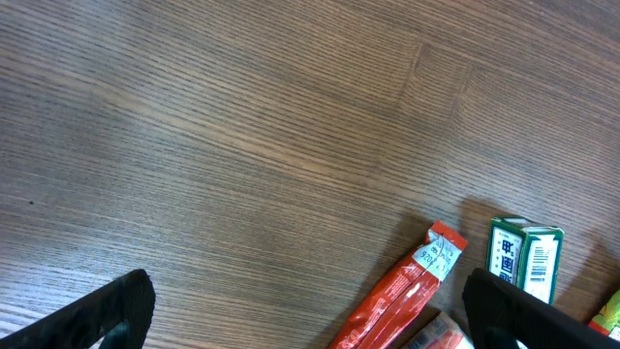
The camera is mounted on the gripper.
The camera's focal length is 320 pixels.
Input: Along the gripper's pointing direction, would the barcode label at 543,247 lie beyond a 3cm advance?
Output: Yes
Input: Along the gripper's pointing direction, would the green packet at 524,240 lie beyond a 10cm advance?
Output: No
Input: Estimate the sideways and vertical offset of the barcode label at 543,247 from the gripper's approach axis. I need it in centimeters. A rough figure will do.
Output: Right by 14cm, down by 5cm
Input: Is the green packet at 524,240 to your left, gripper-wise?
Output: No
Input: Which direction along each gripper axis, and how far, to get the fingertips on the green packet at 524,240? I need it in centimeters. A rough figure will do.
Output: Right by 13cm, down by 4cm, forward by 8cm
